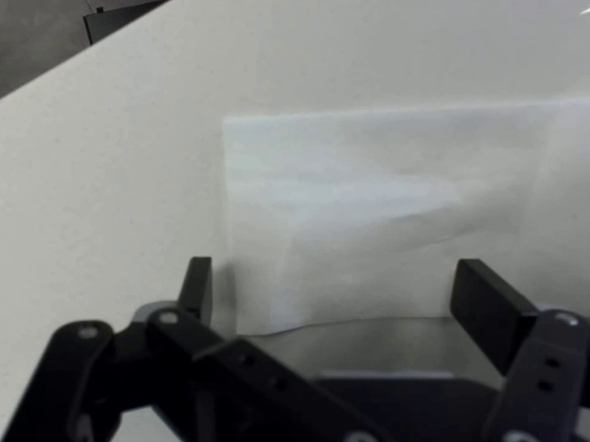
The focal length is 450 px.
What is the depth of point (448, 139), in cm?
16.9
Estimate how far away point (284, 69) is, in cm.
16.3
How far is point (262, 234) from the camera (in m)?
0.17
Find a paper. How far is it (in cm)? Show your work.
Position in the image: (378, 194)
Edges: (428, 109), (439, 315)
Size in pixels = sqrt((439 - 428)^2 + (315 - 109)^2) = 206 px
True size ≈ 8.0 cm
Depth = focal length * true size / size in pixels = 450 * 8.0 / 206 = 17.5 cm
